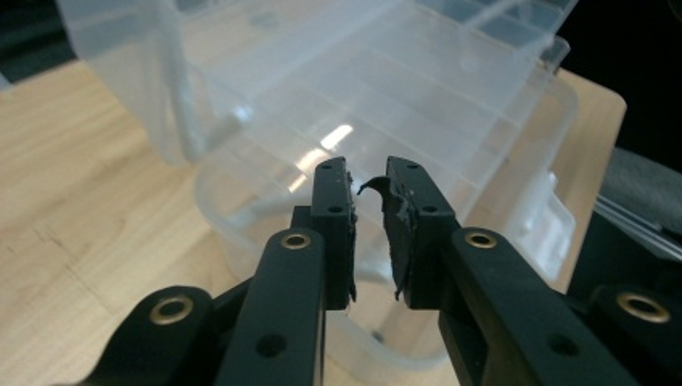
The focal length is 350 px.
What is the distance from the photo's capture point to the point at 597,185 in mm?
404

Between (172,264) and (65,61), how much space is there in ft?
5.20

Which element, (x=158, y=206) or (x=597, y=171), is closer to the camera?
(x=158, y=206)

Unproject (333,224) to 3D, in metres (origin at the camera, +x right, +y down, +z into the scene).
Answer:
(-0.002, 0.008, 0.084)

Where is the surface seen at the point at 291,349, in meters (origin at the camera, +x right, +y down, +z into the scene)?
(-0.007, 0.023, 0.050)

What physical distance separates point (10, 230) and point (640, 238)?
60.00 inches

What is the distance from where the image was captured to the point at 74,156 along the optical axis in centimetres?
34.5

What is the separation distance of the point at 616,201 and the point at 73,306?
1.52 meters

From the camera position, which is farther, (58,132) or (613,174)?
(613,174)

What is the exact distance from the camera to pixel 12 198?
0.31 metres

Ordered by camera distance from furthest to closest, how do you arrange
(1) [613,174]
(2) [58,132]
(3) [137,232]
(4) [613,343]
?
(1) [613,174], (2) [58,132], (3) [137,232], (4) [613,343]

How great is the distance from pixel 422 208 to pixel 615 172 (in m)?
1.59

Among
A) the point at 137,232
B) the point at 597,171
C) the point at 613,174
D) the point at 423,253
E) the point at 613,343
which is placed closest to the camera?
the point at 613,343

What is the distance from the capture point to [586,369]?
4.7cm

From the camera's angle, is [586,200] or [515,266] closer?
[515,266]

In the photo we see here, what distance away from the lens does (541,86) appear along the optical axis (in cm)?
35.3

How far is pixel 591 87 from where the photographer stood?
527 millimetres

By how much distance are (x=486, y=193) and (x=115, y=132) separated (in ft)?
1.32

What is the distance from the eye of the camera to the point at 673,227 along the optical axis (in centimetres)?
117.5

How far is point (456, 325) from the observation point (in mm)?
78

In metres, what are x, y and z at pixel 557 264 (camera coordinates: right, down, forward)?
(0.157, 0.052, 0.251)

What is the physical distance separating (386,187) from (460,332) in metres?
0.06

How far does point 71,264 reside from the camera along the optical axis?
28.2 cm
